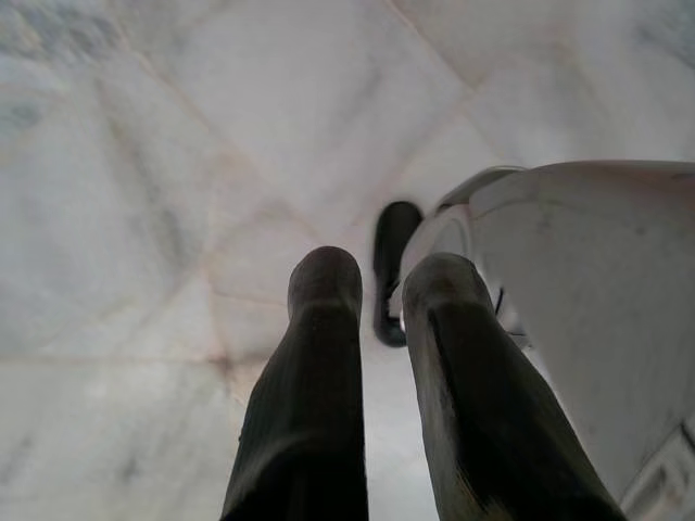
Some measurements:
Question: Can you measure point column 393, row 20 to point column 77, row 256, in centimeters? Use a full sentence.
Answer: In the real scene, point column 393, row 20 and point column 77, row 256 are separated by 56.1 centimeters, point to point.

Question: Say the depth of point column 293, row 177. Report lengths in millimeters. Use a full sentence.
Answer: Relative to the camera, point column 293, row 177 sits at a depth of 618 millimeters.

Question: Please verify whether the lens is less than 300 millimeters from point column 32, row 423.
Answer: no

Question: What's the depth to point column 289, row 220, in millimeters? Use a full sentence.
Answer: The range from the camera to point column 289, row 220 is 623 millimeters.

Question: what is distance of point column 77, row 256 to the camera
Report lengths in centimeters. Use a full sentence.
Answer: From where the picture was taken, point column 77, row 256 is about 63.6 centimeters away.

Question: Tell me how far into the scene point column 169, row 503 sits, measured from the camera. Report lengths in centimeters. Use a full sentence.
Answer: Relative to the camera, point column 169, row 503 sits at a depth of 65.6 centimeters.

